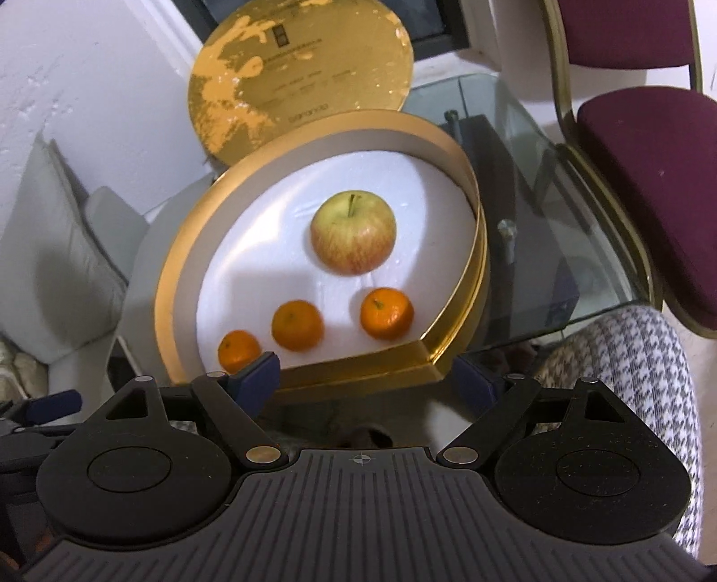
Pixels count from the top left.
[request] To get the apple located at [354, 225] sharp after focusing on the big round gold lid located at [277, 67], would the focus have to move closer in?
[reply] yes
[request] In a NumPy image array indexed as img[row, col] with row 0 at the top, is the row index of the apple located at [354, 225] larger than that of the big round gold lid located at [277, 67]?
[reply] yes
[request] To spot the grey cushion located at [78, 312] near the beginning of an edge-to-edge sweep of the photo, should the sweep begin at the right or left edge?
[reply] left
